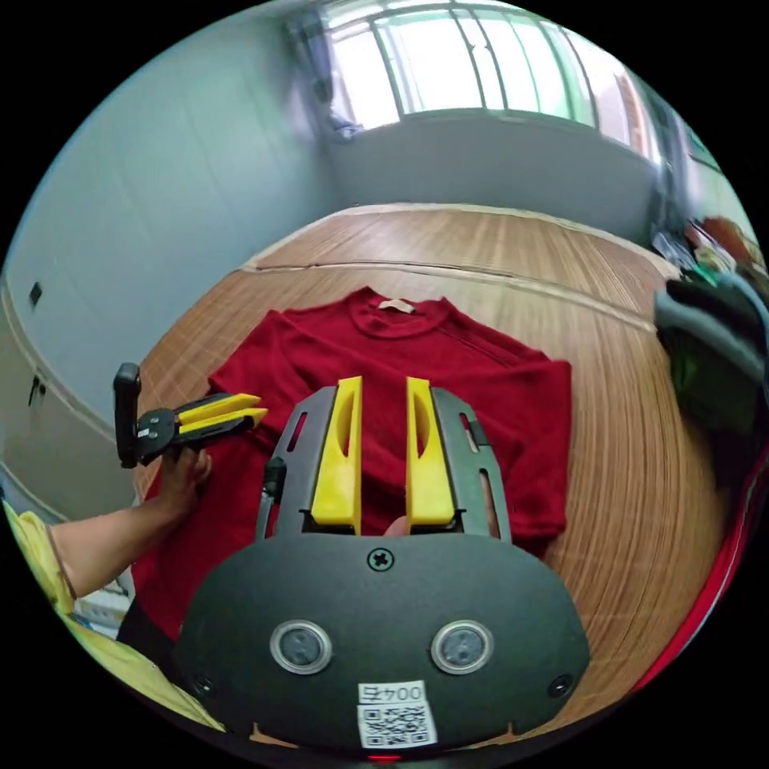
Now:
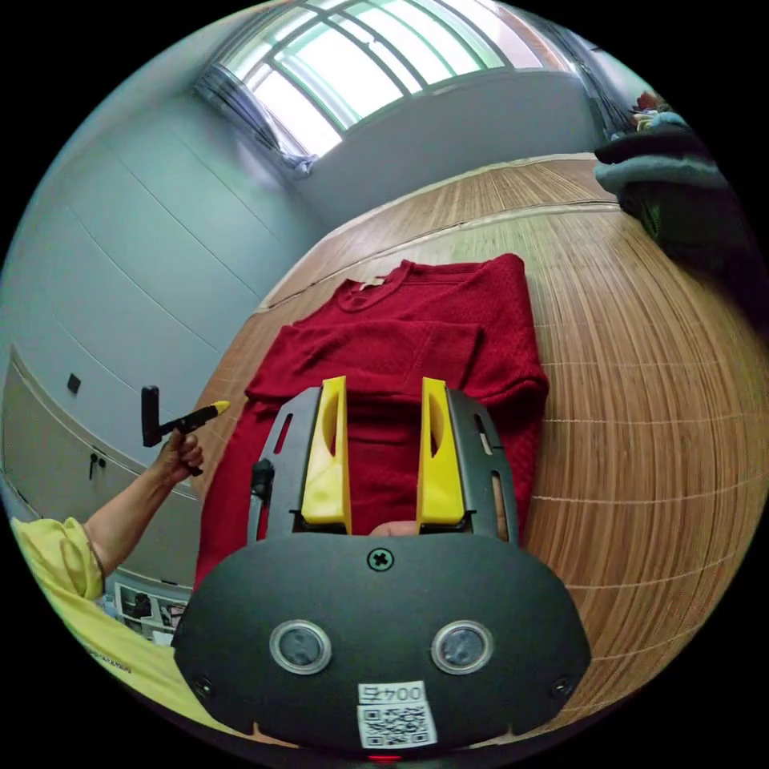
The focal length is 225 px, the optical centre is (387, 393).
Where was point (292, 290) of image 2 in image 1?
[290, 260]
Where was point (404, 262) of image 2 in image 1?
[442, 299]
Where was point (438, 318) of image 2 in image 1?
[478, 403]
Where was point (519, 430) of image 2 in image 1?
hidden
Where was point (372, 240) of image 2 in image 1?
[397, 243]
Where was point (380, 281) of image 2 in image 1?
[407, 307]
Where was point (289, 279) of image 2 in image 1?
[289, 245]
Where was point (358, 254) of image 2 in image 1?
[378, 253]
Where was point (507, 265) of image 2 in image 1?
[560, 373]
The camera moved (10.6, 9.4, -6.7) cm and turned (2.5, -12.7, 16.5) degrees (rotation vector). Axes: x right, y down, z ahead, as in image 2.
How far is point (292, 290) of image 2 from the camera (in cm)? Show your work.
In image 1: (290, 260)
Lens distortion: too large to triangulate
Depth by eye ≈ 98.4 cm
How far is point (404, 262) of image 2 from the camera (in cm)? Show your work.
In image 1: (442, 299)
Lens distortion: too large to triangulate
Depth by eye ≈ 45.2 cm
